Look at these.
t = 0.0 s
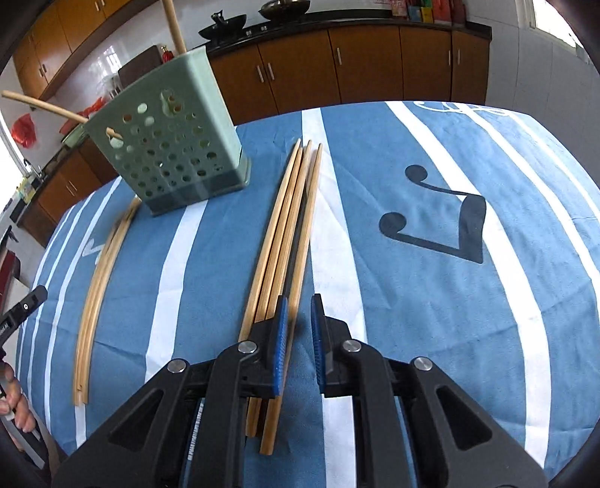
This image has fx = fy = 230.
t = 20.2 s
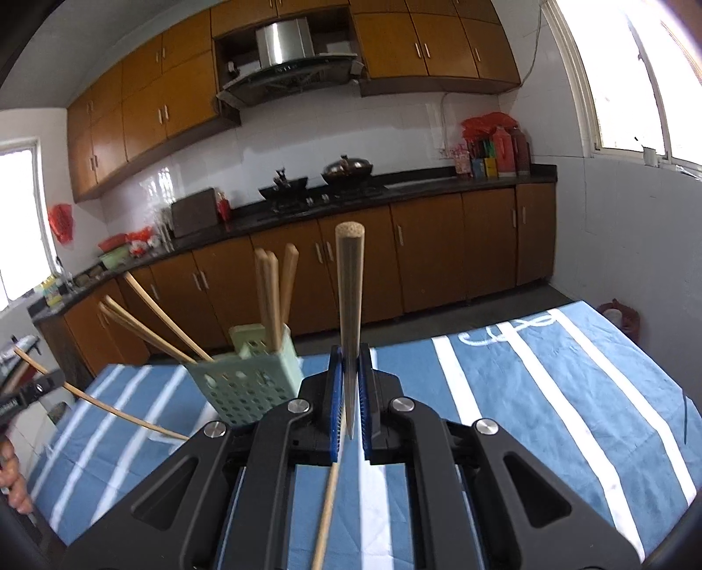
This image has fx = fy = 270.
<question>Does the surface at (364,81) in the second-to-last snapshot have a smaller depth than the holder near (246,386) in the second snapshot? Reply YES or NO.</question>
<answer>NO.</answer>
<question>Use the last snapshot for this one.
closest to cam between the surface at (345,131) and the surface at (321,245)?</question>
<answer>surface at (321,245)</answer>
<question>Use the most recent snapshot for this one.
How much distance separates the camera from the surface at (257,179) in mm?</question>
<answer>1789</answer>
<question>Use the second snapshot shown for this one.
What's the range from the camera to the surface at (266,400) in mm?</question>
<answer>294</answer>
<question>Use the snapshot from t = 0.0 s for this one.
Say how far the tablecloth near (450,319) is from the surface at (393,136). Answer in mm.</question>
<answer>209</answer>
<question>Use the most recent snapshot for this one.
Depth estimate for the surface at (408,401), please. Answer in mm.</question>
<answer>80</answer>
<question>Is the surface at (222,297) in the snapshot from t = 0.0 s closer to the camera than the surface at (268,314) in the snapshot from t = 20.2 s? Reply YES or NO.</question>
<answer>YES.</answer>
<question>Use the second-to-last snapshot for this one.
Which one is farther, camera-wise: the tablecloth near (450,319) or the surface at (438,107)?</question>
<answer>surface at (438,107)</answer>
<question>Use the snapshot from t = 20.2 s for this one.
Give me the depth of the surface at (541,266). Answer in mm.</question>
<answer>1543</answer>
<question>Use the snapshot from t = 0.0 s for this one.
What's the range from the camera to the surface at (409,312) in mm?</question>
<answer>122</answer>
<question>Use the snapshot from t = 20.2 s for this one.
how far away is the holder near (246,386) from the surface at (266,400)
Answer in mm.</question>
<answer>30</answer>
